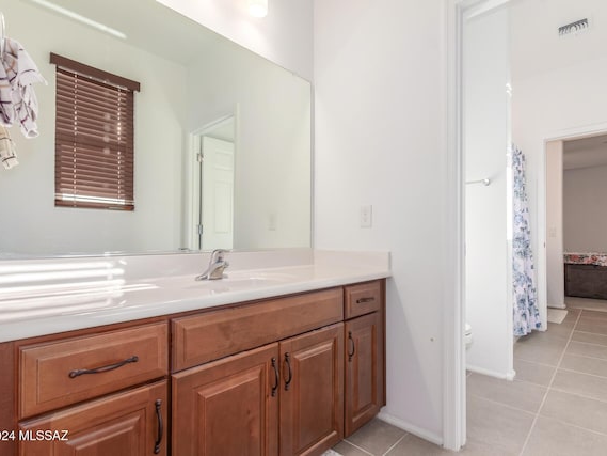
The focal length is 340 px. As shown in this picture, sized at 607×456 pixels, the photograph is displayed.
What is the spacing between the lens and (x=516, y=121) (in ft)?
12.5

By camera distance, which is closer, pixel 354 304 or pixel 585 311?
pixel 354 304

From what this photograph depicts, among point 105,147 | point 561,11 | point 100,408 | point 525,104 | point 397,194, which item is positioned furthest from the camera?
point 525,104

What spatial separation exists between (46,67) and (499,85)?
2.58 m

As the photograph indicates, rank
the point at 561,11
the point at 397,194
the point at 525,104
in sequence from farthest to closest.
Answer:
the point at 525,104
the point at 561,11
the point at 397,194

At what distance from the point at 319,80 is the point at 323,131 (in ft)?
1.08

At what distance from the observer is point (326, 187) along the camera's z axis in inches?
81.5

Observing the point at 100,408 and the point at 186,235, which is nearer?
the point at 100,408

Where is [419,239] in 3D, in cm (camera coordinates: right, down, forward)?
(57, 6, 164)

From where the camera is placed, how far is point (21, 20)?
3.88 feet

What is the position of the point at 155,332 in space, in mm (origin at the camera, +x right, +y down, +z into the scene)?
(-396, 280, 929)

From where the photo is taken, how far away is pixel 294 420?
1.29 metres

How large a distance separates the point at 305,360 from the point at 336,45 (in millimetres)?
1764

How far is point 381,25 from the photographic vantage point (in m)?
1.80

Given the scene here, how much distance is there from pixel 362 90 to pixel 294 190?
0.69 metres

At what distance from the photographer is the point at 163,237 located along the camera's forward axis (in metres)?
1.50

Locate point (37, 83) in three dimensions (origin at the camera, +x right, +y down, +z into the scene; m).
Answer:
(-0.91, -0.50, 1.21)

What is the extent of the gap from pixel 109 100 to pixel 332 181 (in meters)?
1.17

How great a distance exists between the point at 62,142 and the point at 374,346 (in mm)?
1569

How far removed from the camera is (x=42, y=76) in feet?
3.92

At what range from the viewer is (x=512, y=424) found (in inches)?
66.7

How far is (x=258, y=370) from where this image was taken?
1.17 meters

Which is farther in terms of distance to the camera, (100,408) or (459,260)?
(459,260)
